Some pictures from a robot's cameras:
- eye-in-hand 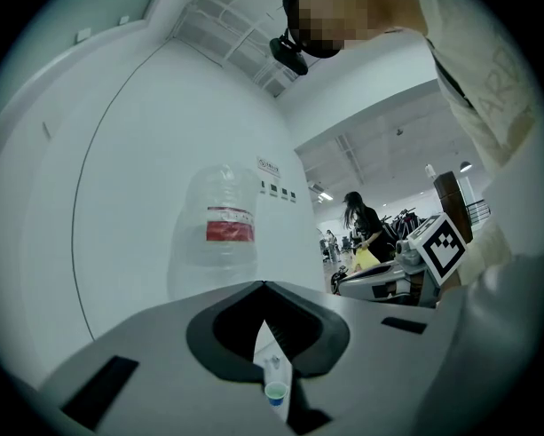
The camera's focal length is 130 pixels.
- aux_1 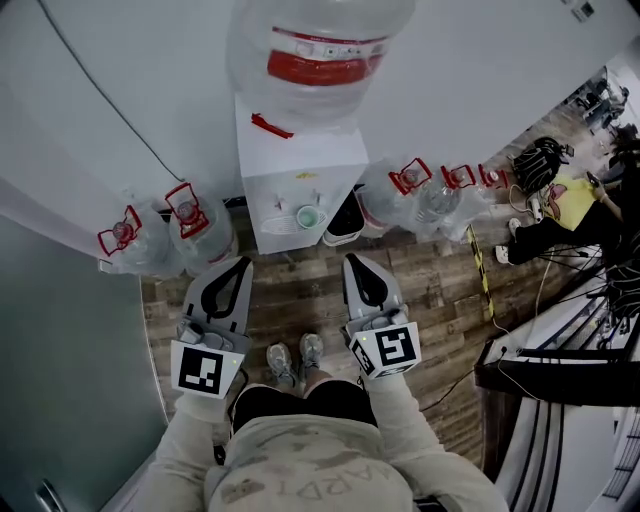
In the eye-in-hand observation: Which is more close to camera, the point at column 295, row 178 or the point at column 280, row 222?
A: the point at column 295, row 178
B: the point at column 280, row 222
B

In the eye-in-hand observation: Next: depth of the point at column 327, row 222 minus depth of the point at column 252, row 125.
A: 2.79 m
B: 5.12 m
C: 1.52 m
B

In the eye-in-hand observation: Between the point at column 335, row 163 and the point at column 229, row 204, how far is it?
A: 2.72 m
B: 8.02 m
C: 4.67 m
C

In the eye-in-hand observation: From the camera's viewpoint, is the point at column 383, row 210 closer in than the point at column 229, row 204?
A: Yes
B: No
B

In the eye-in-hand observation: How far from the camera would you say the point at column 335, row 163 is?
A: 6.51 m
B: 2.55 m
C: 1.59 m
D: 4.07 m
D

